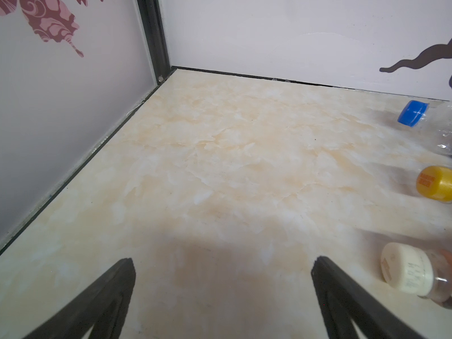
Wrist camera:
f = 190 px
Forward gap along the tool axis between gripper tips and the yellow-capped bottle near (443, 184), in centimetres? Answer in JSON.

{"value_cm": 8.0}

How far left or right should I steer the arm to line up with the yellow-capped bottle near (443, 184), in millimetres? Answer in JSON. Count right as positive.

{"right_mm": 202}

